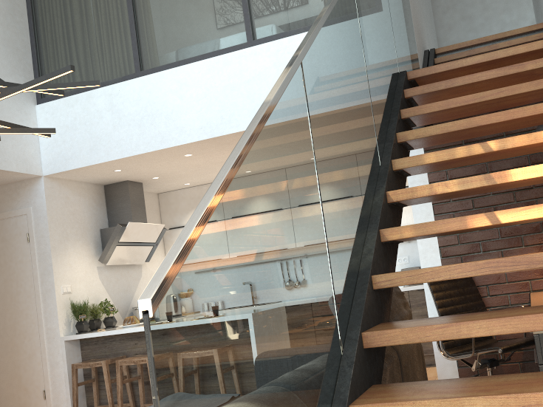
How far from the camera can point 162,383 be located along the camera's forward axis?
1.05 m

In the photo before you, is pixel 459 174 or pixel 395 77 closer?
pixel 395 77

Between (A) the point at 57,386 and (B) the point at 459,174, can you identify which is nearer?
(B) the point at 459,174

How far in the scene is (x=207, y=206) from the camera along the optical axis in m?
1.29

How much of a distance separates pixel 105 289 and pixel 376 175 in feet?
15.6

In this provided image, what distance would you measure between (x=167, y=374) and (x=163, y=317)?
93 millimetres

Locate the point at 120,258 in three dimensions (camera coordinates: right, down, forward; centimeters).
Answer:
(-164, 60, 712)

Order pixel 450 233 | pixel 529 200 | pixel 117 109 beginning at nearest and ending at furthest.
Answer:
pixel 450 233
pixel 529 200
pixel 117 109

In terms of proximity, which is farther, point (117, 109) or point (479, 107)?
point (117, 109)

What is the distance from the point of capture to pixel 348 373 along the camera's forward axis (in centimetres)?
190

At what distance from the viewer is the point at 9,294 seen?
21.2ft

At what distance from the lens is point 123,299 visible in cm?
724

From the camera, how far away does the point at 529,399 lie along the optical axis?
1639 mm

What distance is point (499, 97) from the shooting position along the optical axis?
3.41m

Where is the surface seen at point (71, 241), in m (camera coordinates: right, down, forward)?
(-2.00, 0.38, 6.61)

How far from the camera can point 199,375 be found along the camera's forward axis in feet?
3.81

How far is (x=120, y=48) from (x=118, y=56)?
76 millimetres

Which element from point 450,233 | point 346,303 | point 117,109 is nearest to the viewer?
point 346,303

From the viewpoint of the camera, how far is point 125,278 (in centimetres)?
736

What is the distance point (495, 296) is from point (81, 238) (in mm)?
4125

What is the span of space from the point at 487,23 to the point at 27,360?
7103 mm

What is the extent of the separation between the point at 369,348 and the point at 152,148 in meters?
4.20

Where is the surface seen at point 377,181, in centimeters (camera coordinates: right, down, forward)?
(47, -10, 292)
